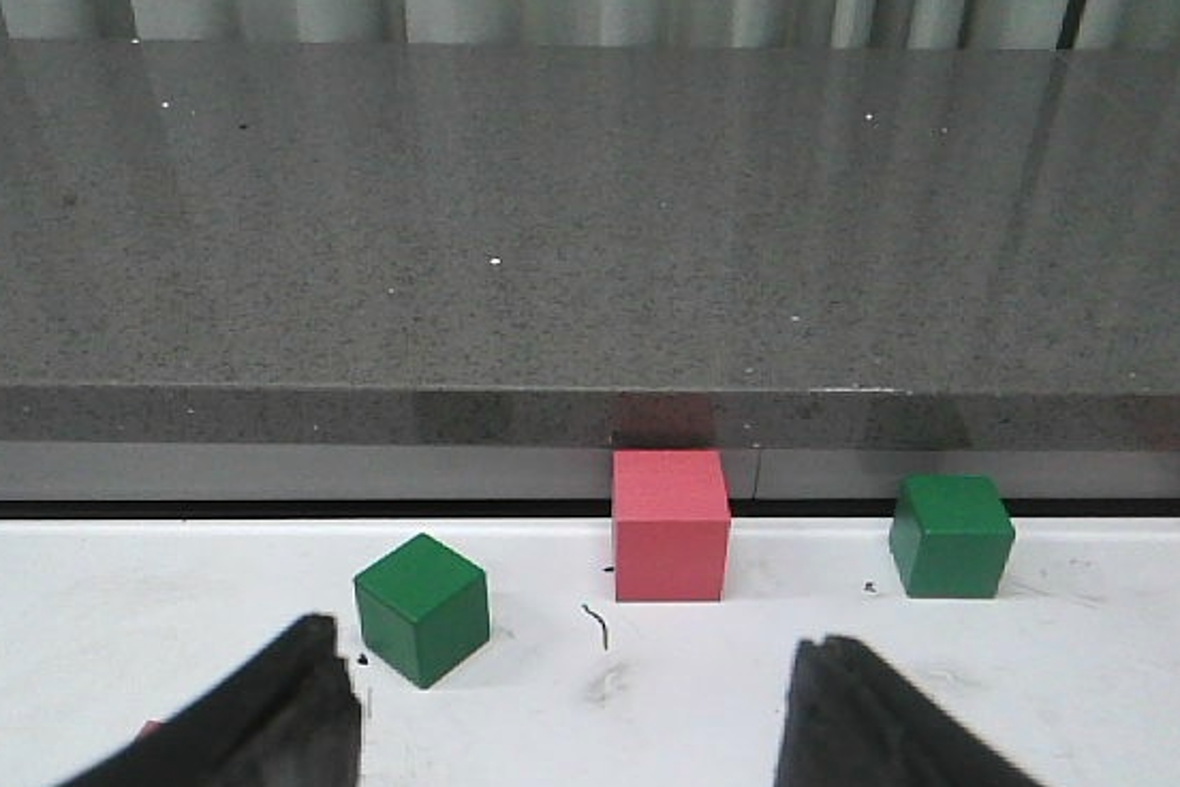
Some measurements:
Input: What's the camera depth reading for the pink cube at <670, 505>? Answer in centimeters.
Output: 54.6 cm
Input: Grasp planning: width of the pink cube at <670, 505>? Answer in centimeters.
Output: 5.9 cm
